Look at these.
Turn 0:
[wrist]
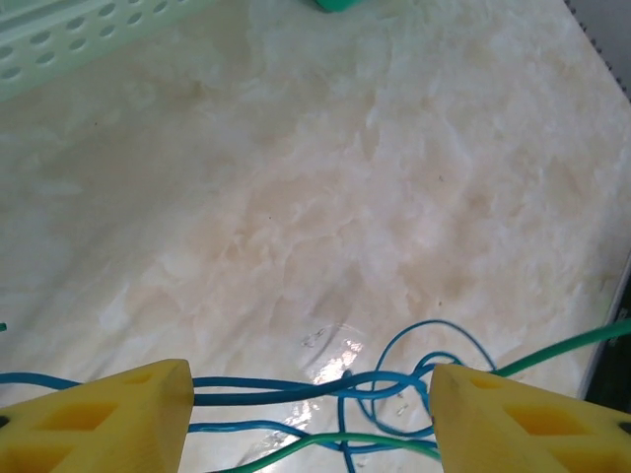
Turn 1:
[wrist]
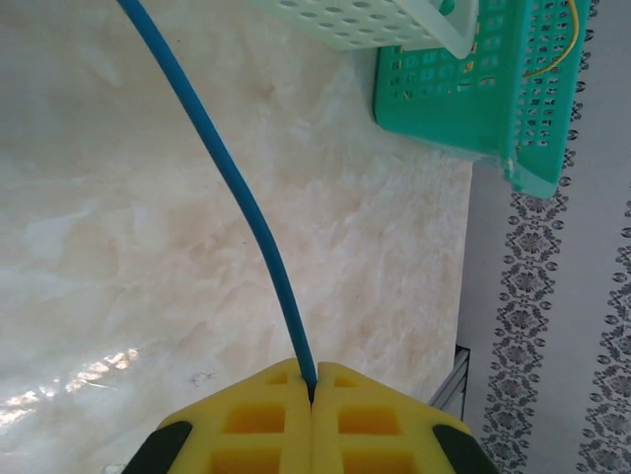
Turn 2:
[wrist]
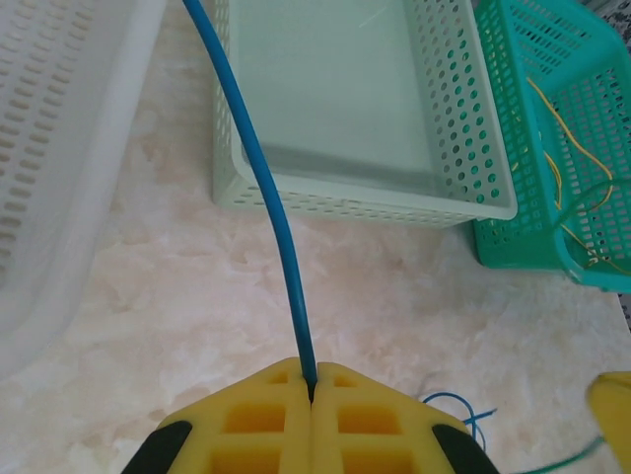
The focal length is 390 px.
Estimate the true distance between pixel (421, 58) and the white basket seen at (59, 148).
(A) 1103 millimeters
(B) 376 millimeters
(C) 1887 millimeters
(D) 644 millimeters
(B) 376 millimeters
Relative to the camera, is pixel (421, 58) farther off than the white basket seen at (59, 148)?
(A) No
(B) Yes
(B) Yes
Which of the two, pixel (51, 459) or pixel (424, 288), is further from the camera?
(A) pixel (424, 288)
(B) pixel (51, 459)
(A) pixel (424, 288)
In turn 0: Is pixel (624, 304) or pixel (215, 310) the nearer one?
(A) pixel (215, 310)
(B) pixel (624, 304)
(A) pixel (215, 310)
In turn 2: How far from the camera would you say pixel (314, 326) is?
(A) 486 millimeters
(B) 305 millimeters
(B) 305 millimeters
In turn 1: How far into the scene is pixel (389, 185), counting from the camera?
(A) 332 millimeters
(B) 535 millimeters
(A) 332 millimeters
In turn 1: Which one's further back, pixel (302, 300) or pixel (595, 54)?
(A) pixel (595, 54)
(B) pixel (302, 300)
(A) pixel (595, 54)
